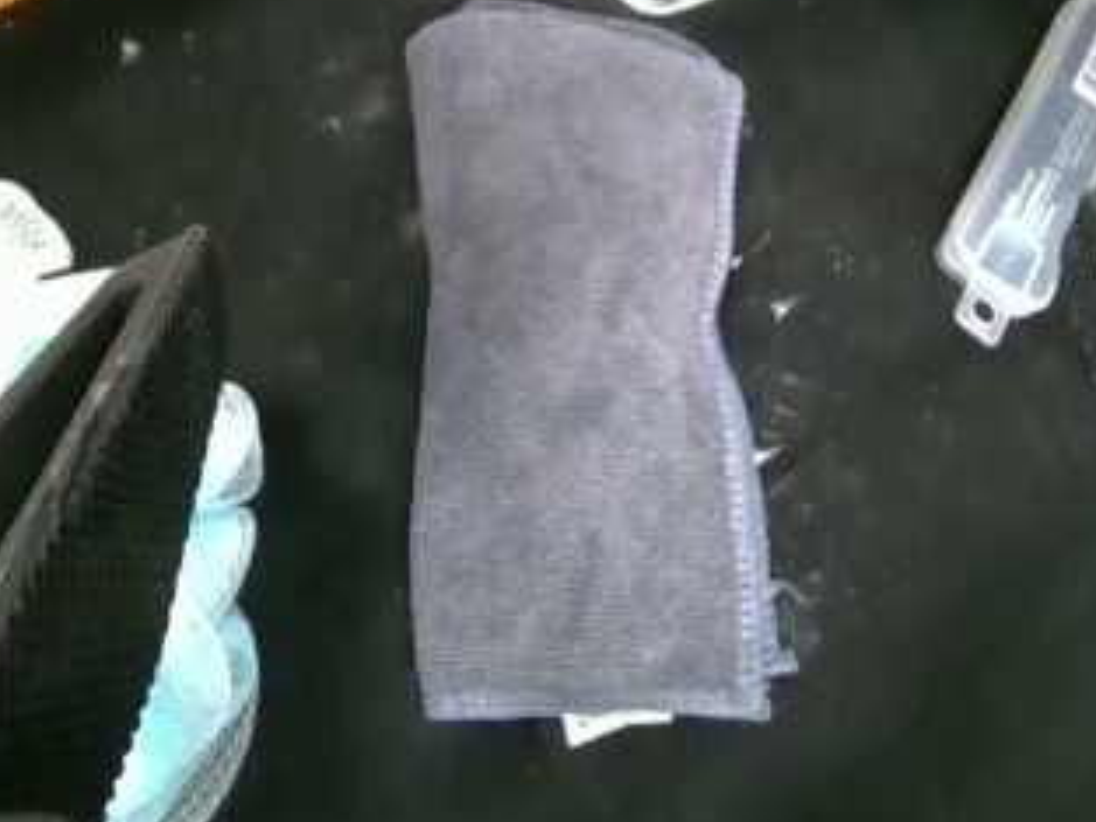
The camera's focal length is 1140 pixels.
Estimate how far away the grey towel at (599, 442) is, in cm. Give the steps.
Real size ≈ 17.2 cm
Edges: (596, 18), (601, 710)
Size in the image = √((601 - 596)² + (710 - 18)²) = 692 px
Depth = focal length × real size / size in the image = 1140 × 17.2 / 692 = 28.3 cm
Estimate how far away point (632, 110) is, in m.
0.297
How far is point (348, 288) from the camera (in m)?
0.296
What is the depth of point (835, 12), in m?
0.369
